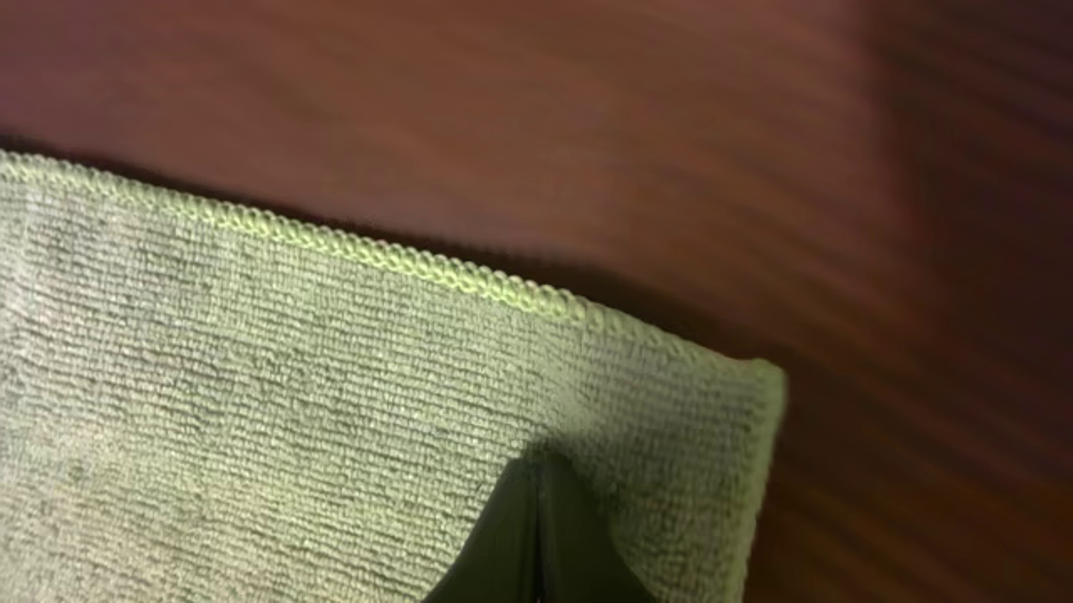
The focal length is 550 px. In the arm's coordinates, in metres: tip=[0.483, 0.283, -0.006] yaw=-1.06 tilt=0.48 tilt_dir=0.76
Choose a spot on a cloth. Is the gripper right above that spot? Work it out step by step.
Cloth: at (285, 379)
Going straight down, the gripper lands at: (531, 495)
Gap right in the image ≈ -0.047 m
Gap up in the image ≈ 0.020 m
Image right, in the arm's axes = (cos(yaw), sin(yaw)) = (cos(-1.06), sin(-1.06)) = (0.489, -0.872)
Image up, in the arm's axes = (-sin(yaw), cos(yaw)) = (0.872, 0.489)
Move = gap right × image right + gap up × image up = -0.047 × (0.489, -0.872) + 0.020 × (0.872, 0.489) = (-0.006, 0.051) m
Goal = tip + move = (0.483, 0.283) + (-0.006, 0.051) = (0.477, 0.334) m
Distance to move = √((-0.006)² + 0.051²) = 0.051 m
Lined up (within 0.02 m)? 0.051 ≥ 0.02, so no
